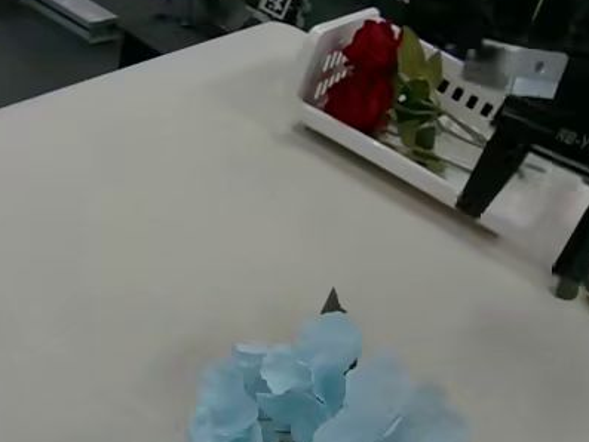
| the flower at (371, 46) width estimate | 62 mm |
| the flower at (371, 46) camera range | 761 mm |
